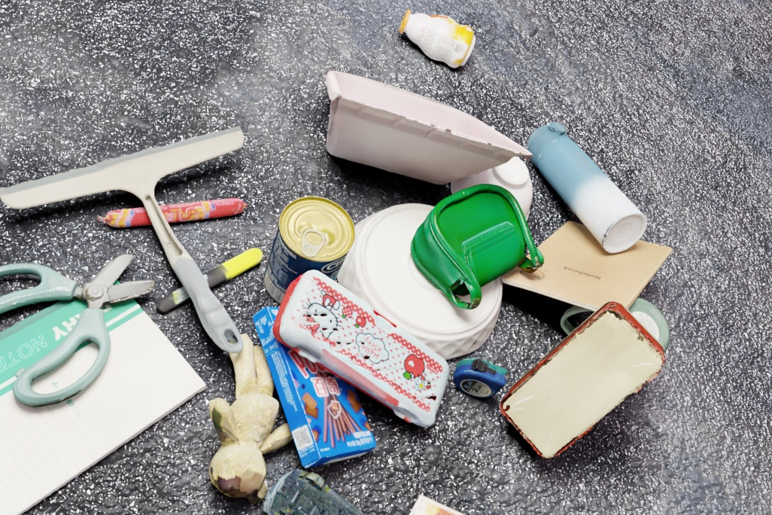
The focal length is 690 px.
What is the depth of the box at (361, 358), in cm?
68.8
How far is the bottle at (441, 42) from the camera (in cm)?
101.2
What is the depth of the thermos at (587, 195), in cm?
92.3
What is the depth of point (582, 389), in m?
0.69
